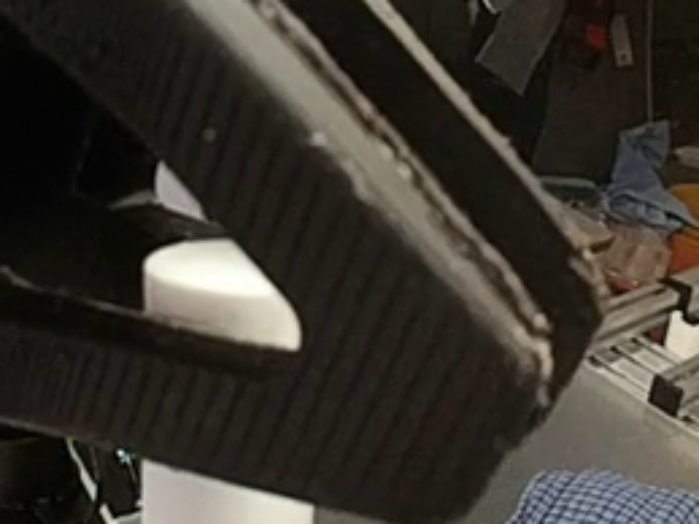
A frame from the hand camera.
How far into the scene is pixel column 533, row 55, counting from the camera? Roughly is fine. around 56 inches
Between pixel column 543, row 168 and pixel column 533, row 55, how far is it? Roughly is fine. around 9 inches
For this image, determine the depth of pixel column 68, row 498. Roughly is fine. around 21 inches
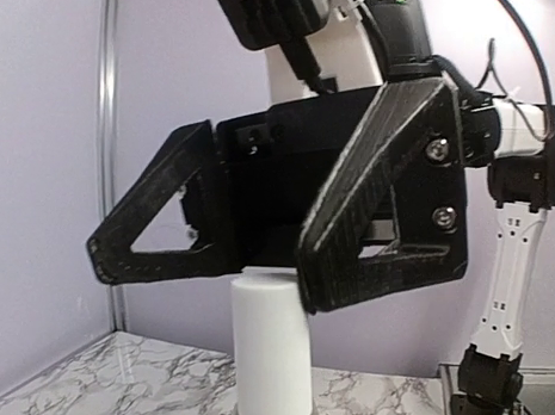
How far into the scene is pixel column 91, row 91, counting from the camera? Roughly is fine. around 32 inches
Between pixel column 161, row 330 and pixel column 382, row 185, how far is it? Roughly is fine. around 34 inches
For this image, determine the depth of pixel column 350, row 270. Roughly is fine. around 3 inches
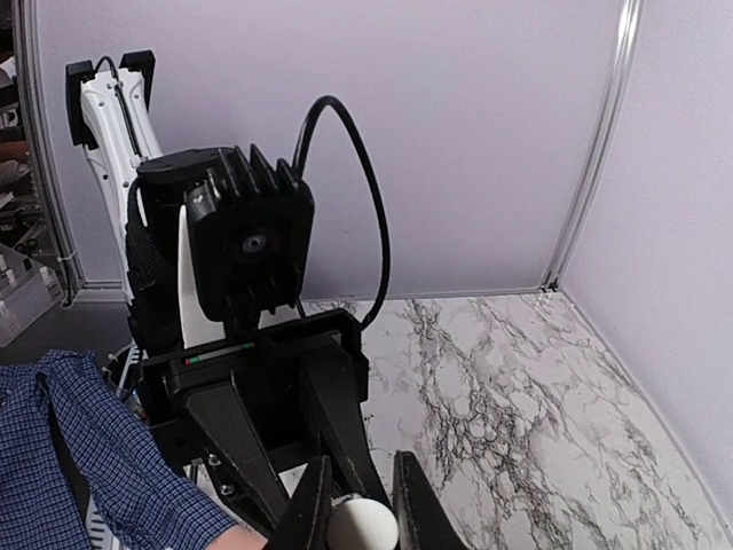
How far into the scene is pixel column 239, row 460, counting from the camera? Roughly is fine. around 4 inches
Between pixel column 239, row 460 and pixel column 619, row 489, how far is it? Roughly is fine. around 22 inches
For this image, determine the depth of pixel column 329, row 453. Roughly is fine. around 5 inches
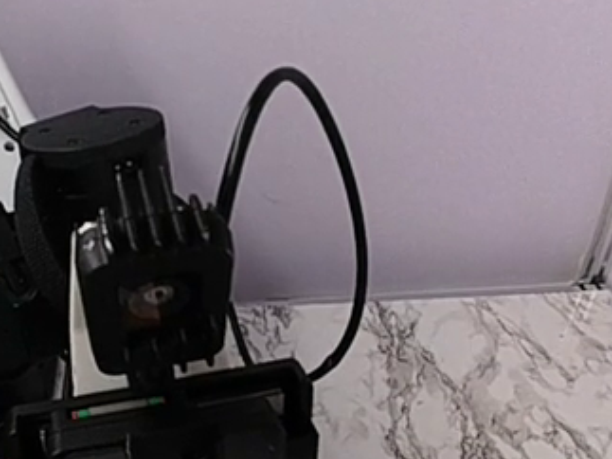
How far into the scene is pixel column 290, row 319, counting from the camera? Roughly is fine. around 29 inches
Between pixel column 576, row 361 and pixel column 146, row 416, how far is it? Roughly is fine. around 26 inches
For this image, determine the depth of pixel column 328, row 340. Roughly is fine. around 28 inches
